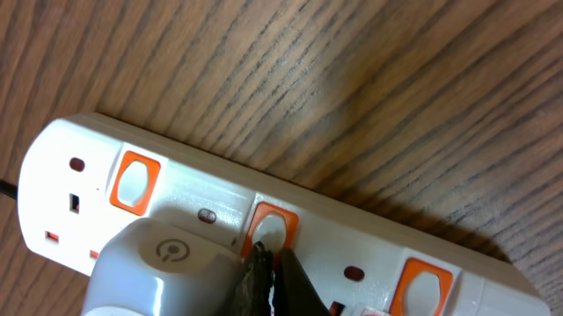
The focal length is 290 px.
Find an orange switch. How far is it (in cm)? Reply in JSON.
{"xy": [139, 168], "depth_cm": 10.5}
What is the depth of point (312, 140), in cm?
10.9
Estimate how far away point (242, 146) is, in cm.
11.6
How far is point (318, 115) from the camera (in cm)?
10.6
